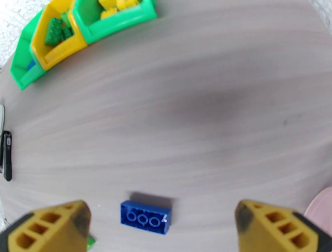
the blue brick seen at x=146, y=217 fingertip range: 122 mm
